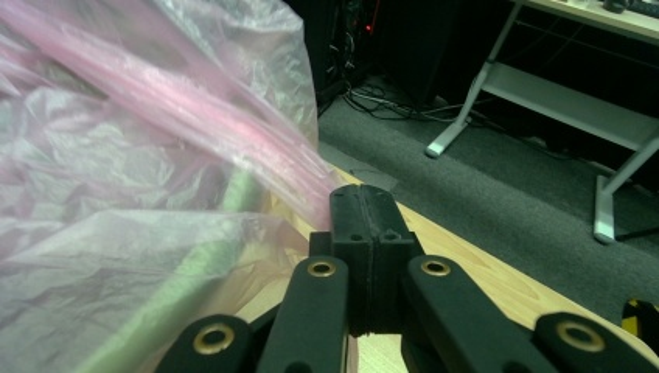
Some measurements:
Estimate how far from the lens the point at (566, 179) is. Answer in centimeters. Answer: 166.9 centimeters
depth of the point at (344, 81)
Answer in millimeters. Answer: 1814 millimeters
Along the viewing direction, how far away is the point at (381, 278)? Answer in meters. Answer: 0.080 meters
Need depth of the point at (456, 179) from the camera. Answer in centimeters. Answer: 152.5 centimeters
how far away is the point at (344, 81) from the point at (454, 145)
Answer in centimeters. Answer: 66.8 centimeters
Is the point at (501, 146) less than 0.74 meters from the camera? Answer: no
